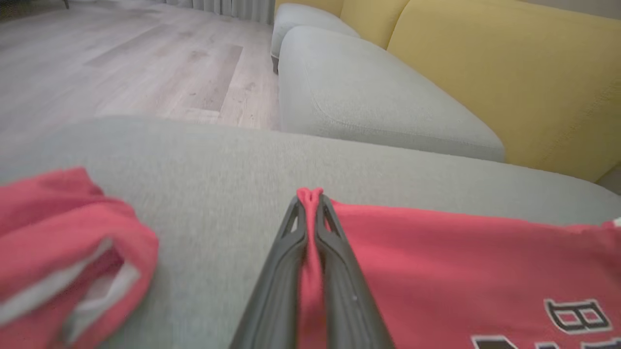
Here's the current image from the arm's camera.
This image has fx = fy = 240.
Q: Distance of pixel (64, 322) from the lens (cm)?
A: 10.0 cm
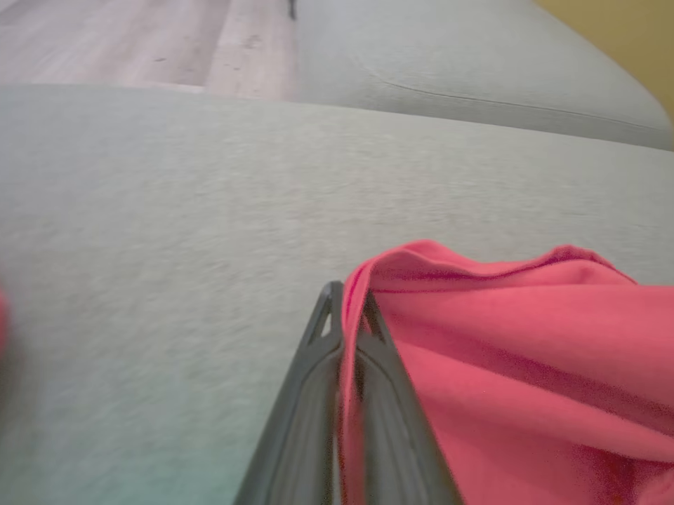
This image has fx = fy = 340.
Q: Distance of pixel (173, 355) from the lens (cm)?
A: 12.1 cm
